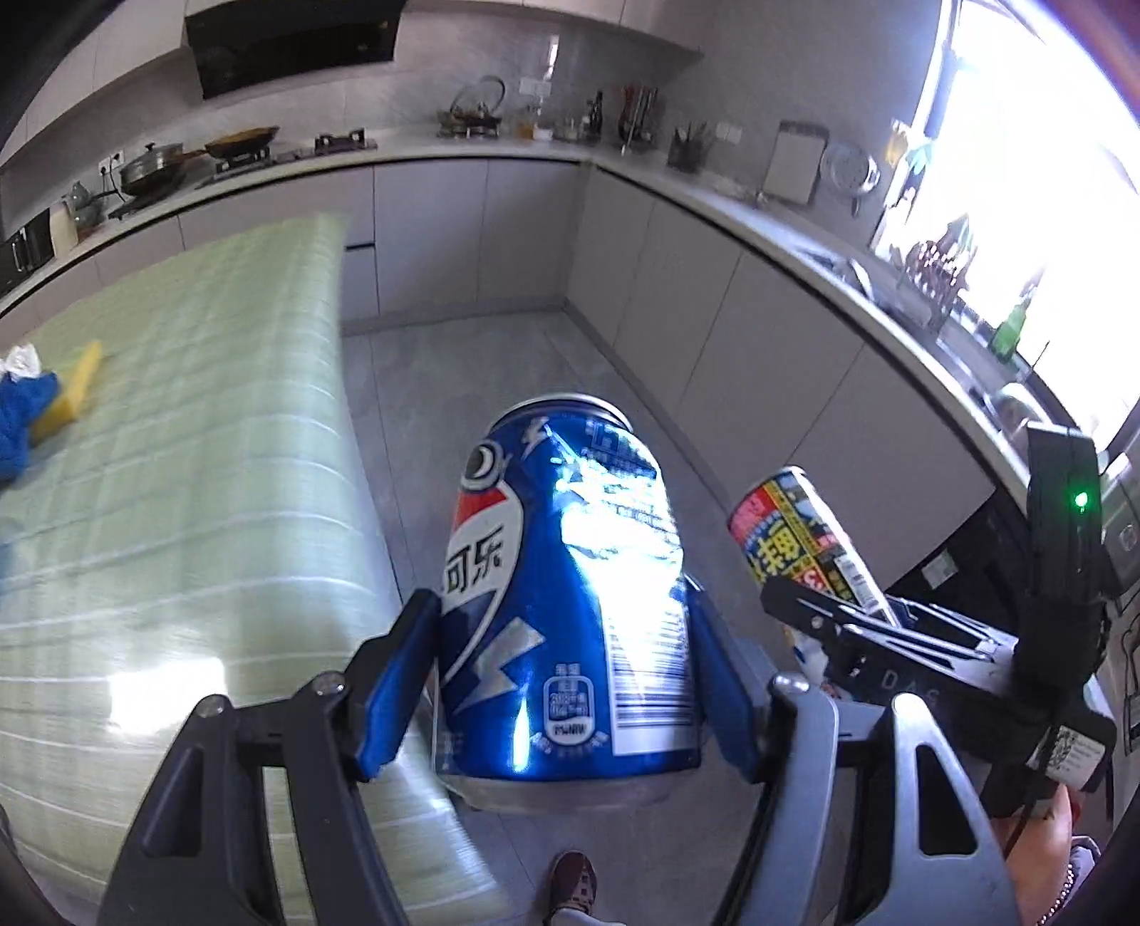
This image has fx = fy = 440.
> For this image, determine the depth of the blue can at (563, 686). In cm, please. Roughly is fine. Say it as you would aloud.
eight centimetres
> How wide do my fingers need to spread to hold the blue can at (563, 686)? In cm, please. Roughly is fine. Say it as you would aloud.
six centimetres
